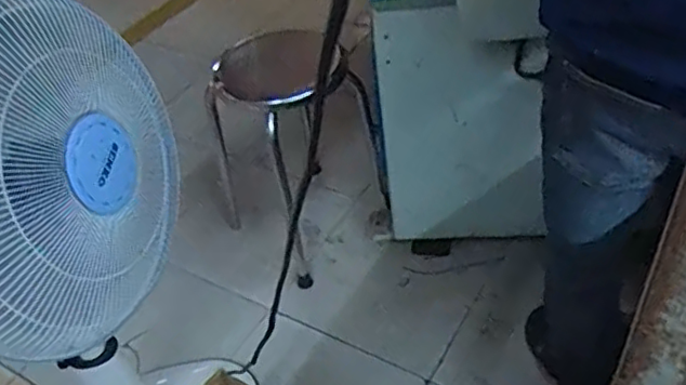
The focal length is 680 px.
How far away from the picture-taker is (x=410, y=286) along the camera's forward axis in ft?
5.200

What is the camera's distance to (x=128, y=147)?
829mm

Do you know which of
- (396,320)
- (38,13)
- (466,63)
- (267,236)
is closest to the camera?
(38,13)

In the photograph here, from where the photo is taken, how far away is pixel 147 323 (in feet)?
5.218

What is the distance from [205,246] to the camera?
66.41 inches

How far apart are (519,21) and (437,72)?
0.910 feet

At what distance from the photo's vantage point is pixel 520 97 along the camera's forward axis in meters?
1.216

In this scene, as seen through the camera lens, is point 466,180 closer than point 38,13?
No

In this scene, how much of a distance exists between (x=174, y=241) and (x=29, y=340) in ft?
2.983

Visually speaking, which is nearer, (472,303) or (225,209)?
(472,303)

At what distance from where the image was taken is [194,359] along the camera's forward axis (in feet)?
5.104

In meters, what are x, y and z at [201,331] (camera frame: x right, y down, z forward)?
(-0.332, 0.327, 1.591)

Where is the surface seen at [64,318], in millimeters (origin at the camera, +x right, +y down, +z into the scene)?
(-320, 145, 777)

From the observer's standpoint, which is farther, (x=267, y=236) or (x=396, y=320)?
(x=267, y=236)

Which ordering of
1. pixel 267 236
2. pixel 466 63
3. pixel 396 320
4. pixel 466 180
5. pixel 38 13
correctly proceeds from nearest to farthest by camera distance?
pixel 38 13 < pixel 466 63 < pixel 466 180 < pixel 396 320 < pixel 267 236

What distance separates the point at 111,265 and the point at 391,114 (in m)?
0.675

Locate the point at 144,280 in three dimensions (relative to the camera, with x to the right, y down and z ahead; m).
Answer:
(-0.260, 0.115, 0.885)

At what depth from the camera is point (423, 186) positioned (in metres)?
1.432

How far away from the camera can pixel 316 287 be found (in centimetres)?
159.7

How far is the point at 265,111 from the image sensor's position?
4.406ft

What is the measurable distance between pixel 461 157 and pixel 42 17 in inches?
32.96

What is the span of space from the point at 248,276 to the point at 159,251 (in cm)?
75.2

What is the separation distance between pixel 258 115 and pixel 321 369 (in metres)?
0.563
